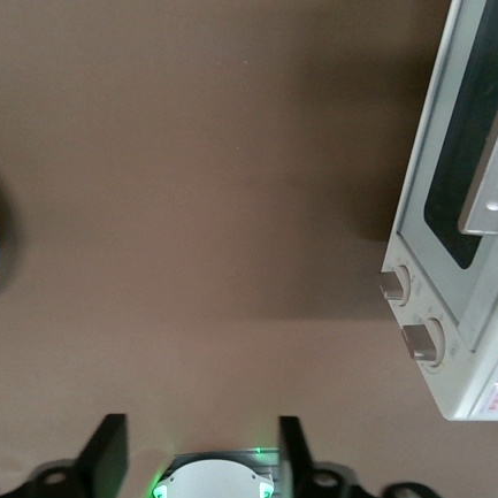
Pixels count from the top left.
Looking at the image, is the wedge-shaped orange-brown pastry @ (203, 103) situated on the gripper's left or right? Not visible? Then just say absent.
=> absent
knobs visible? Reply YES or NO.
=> YES
